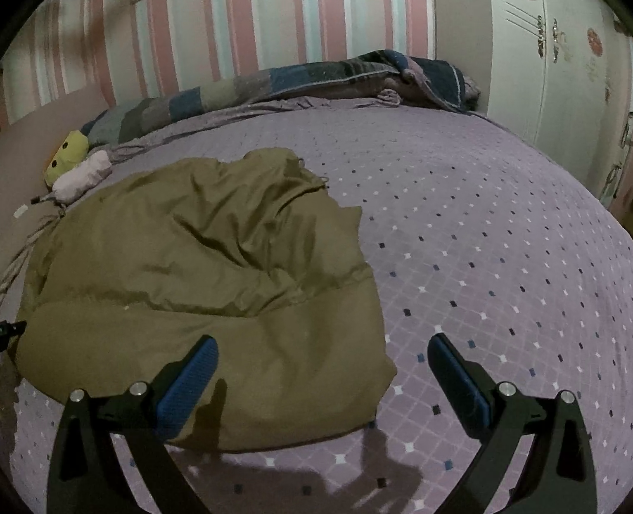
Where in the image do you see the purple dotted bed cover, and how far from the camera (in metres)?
(486, 237), 0.293 metres

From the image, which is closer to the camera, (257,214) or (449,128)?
(257,214)

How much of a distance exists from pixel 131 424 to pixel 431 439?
19.0 cm

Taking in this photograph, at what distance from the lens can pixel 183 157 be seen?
2.168ft

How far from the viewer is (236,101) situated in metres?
0.888

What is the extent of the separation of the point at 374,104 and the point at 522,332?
1014 millimetres

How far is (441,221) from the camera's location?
0.325 metres

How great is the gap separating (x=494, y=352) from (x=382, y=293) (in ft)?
0.425

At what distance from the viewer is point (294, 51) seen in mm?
1106

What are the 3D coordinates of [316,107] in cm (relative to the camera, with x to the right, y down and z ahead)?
(-0.1, -60.4, 90.3)

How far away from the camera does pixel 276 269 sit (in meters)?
0.206

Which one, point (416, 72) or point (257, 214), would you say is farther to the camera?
point (416, 72)

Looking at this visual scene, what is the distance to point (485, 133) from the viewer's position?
25.88 inches

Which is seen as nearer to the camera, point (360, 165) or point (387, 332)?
point (387, 332)

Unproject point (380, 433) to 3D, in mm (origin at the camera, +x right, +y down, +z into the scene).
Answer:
(47, 130, 151)

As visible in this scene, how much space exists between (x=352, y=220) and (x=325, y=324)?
0.128 m

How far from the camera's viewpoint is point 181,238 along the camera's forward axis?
0.207 meters

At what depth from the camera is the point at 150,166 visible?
25.99 inches
